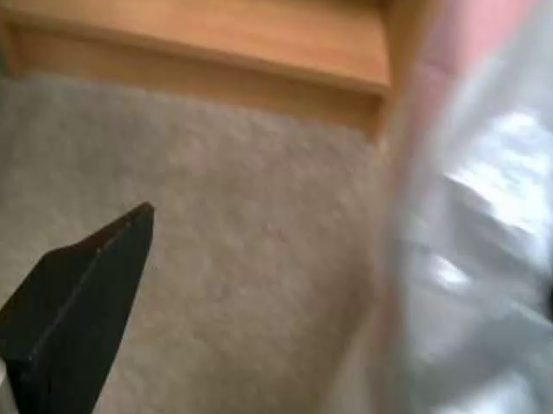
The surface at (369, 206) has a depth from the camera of 45.4 cm.
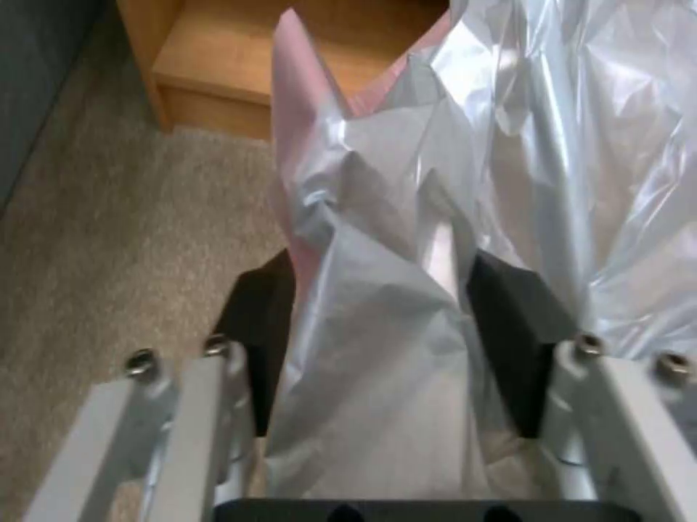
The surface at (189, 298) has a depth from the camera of 37.2 cm.
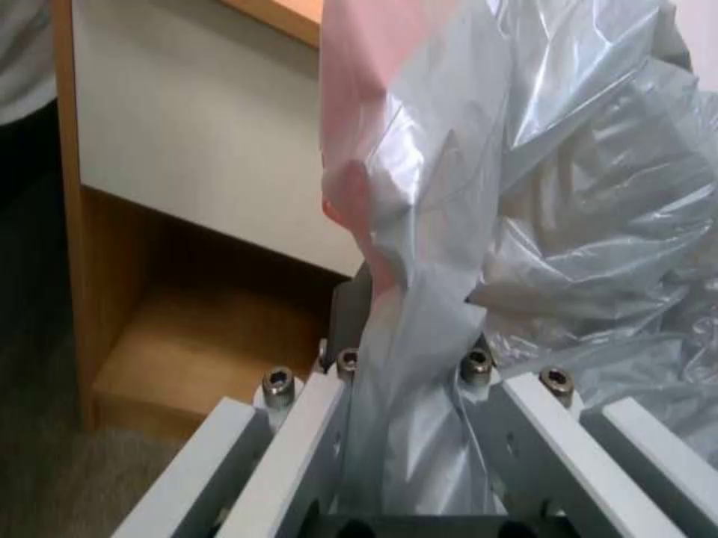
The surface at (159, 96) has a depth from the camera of 27.2 cm.
